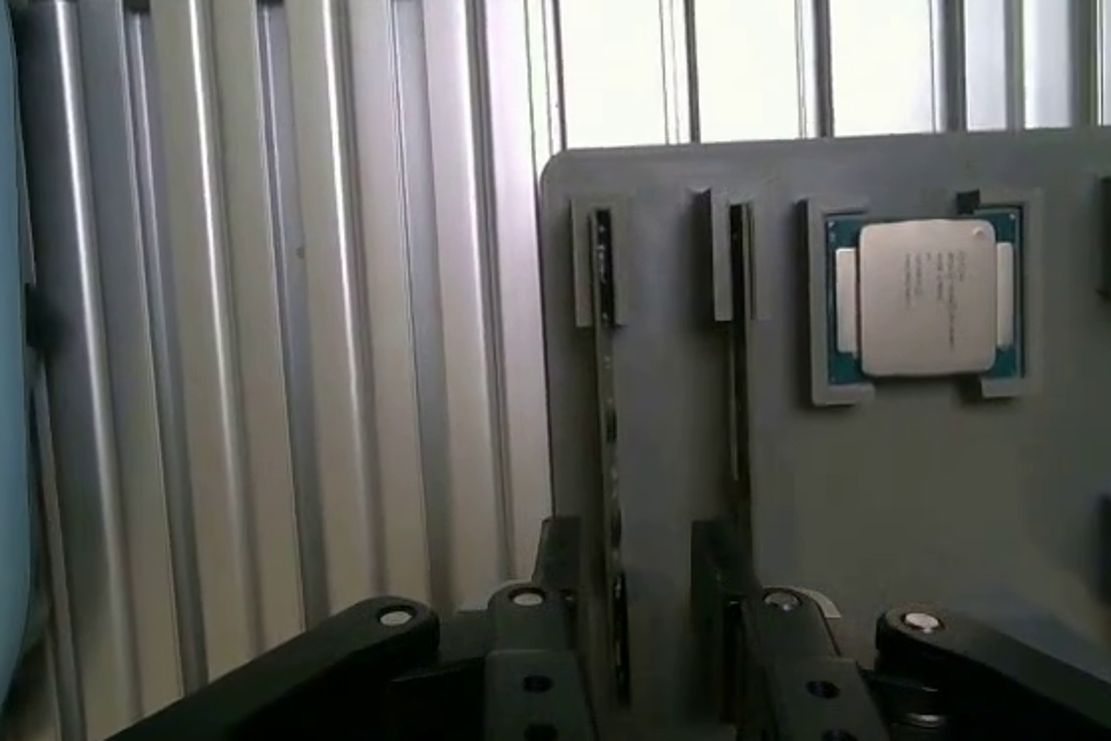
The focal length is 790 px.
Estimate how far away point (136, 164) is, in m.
0.235
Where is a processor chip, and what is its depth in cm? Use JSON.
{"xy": [926, 273], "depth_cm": 21.2}
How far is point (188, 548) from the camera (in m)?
0.241
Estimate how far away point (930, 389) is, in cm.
22.7
